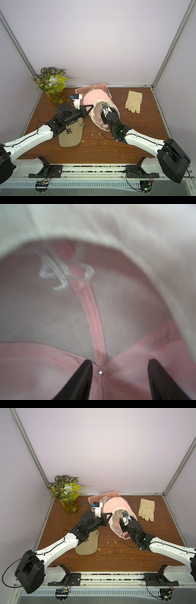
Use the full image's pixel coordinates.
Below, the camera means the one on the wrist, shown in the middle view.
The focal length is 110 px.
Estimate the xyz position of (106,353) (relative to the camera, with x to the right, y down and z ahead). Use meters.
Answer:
(0.010, 0.050, 0.115)

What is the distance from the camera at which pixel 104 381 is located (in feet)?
0.37

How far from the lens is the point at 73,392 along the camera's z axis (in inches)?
2.71

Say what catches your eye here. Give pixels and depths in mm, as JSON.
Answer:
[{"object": "rivet", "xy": [100, 372], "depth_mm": 116}]

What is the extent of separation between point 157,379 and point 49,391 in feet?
0.36

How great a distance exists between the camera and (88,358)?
4.70 inches

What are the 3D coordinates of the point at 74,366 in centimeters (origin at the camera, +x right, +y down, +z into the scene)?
(-2.4, 6.4, 12.1)

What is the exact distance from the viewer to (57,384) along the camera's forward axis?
0.396ft

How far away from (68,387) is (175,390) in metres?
0.06

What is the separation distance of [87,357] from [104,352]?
0.02 metres

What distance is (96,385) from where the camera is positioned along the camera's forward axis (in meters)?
0.11

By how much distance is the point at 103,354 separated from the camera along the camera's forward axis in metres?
0.12

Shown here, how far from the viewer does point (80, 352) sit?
121 mm

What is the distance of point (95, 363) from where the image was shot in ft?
0.39
